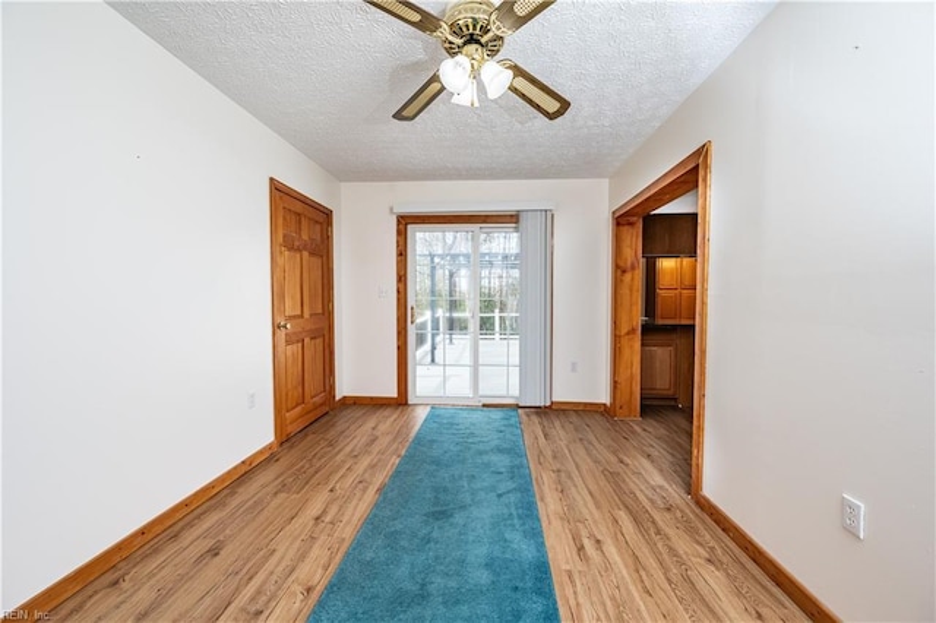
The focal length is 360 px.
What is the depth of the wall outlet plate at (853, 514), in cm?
118.6
